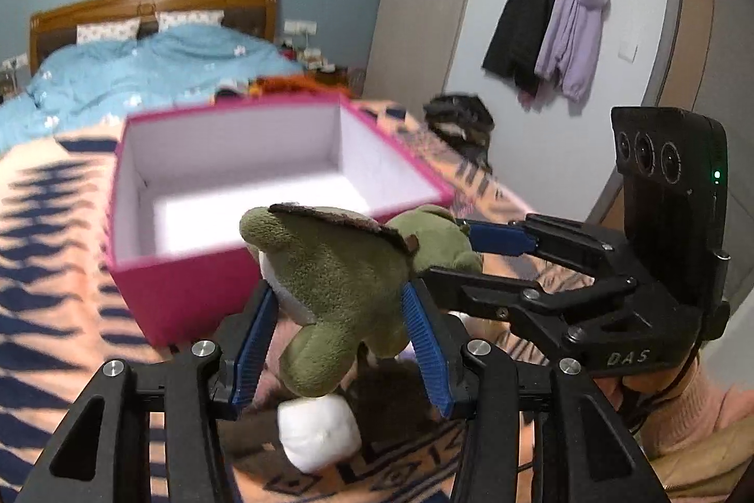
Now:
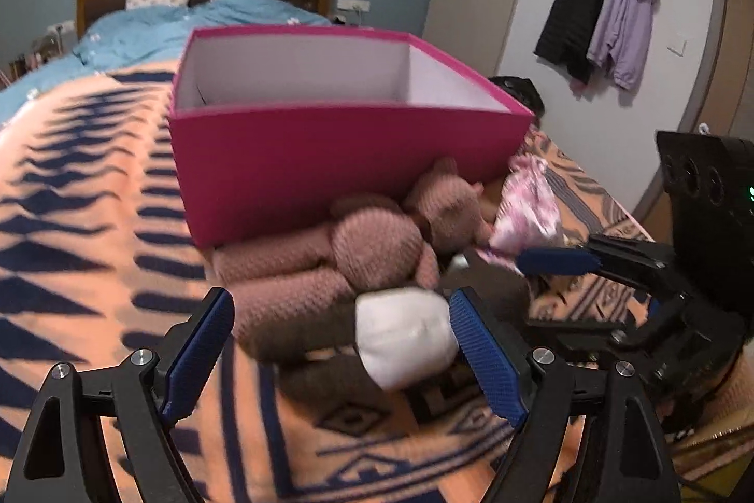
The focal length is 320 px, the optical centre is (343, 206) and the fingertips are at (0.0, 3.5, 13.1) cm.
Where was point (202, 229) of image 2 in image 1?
[154, 333]
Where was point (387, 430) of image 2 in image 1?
[320, 489]
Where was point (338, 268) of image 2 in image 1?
[269, 370]
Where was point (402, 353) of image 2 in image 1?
[315, 450]
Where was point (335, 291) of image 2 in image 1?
[268, 390]
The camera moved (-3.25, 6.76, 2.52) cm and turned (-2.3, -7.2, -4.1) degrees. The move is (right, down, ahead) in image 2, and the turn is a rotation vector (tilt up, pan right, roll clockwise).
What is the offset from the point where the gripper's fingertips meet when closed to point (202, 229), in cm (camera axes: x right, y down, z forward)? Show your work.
In image 1: (154, 333)
Lens distortion: too large to triangulate
Estimated depth ≈ 19.8 cm
Right of the camera ≈ -9.4 cm
Down from the camera ≈ 1.5 cm
From the fingertips = (right, down, depth) - fingertips = (-9.4, 1.5, 19.8) - (0.0, 3.5, 13.1) = (-9.4, -2.0, 6.7) cm
Between the fingers? no
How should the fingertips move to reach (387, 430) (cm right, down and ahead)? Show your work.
In image 1: (320, 489)
Lens distortion: too large to triangulate
Estimated depth ≈ 13.7 cm
Right of the camera ≈ 2.3 cm
Down from the camera ≈ 11.8 cm
From the fingertips = (right, down, depth) - fingertips = (2.3, 11.8, 13.7) - (0.0, 3.5, 13.1) = (2.3, 8.3, 0.6) cm
Between the fingers? no
